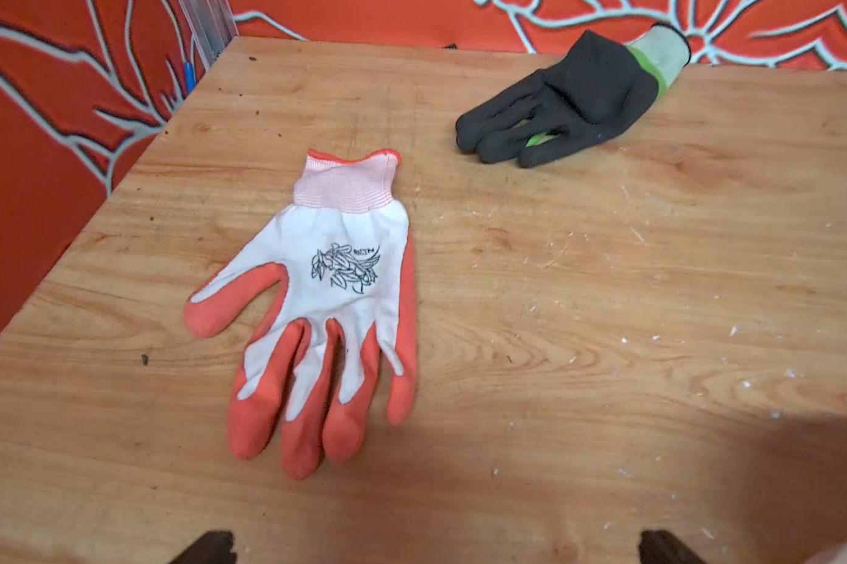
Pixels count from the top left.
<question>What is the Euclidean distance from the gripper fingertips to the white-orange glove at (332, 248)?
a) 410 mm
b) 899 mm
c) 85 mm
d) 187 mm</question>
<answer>d) 187 mm</answer>
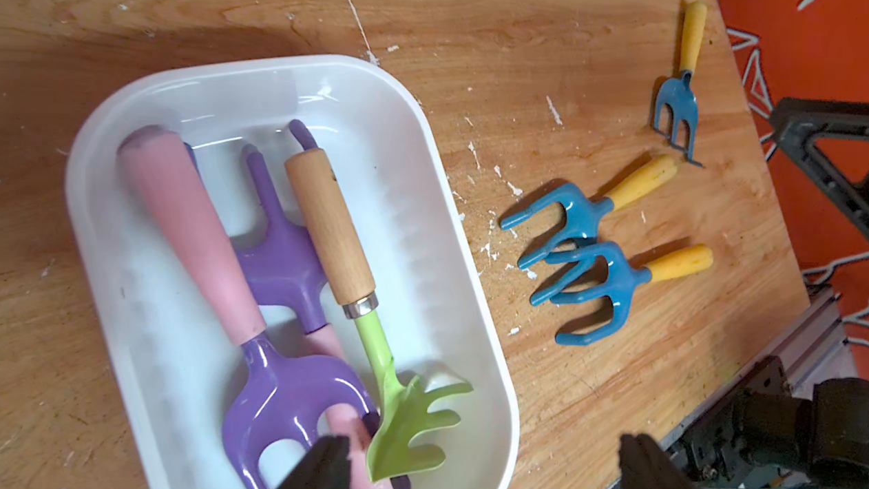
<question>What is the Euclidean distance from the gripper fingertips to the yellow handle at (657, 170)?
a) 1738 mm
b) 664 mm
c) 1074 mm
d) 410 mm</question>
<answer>d) 410 mm</answer>
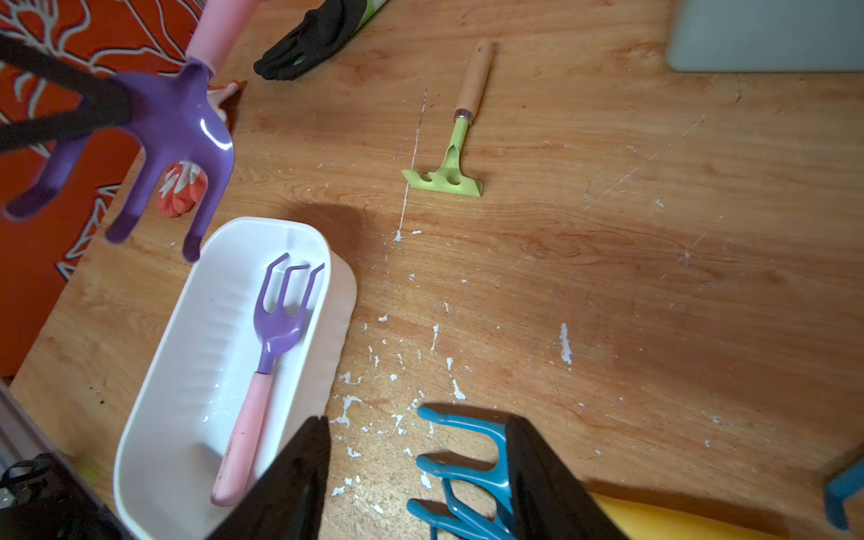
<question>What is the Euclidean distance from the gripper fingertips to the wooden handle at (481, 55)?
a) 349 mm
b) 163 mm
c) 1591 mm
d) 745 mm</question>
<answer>a) 349 mm</answer>
